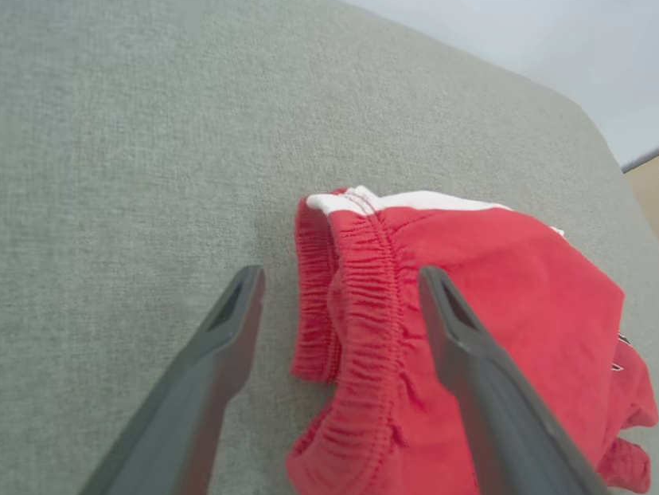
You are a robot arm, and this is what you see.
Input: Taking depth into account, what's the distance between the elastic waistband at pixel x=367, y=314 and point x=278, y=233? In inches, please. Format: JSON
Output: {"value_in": 3.1}
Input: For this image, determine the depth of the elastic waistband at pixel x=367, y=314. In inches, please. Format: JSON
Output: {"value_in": 4.9}
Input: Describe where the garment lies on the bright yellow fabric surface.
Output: The fabric surface is grey, not yellow, and the garment lies toward its lower right.
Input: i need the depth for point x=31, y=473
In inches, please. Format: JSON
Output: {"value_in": 4.3}
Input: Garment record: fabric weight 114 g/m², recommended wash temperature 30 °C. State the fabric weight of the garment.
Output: 114 g/m²
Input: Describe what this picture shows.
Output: Two dark gripper fingers are held over a crumpled red garment with a gathered edge and some white trim, lying on a grey fabric surface.
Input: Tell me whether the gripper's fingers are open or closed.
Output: The gripper's fingers are open, with a wide gap between them.
